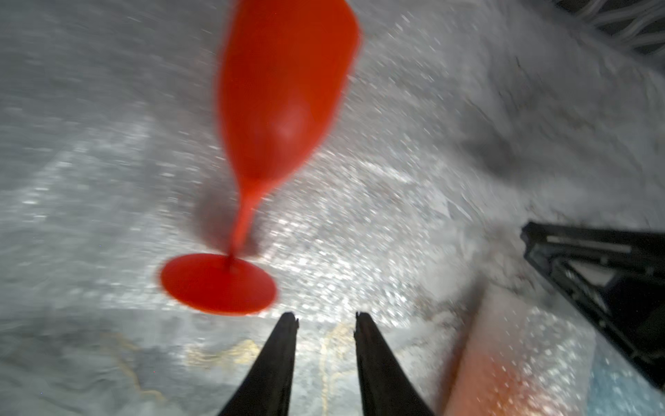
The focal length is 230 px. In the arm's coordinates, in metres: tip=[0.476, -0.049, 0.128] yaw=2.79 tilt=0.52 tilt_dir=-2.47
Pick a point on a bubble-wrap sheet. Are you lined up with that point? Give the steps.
Bubble-wrap sheet: pixel (499, 123)
Spot straight below the gripper: (291, 255)
Offset right in the picture: about 0.230 m
Offset up in the picture: about 0.120 m
Picture right, in the arm's axes = (cos(yaw), sin(yaw)) = (cos(2.79), sin(2.79)) = (-0.939, 0.344)
Picture up, in the arm's axes = (-sin(yaw), cos(yaw)) = (-0.344, -0.939)
Move = offset right * picture right + offset up * picture up = 0.230 * (-0.939, 0.344) + 0.120 * (-0.344, -0.939) = (-0.257, -0.034) m
Target = tip + move = (0.476, -0.049) + (-0.257, -0.034) = (0.219, -0.083) m
Distance to move = sqrt((-0.257)^2 + (-0.034)^2) = 0.259 m
Lined up (within 0.02 m)? 0.259 >= 0.02, so no
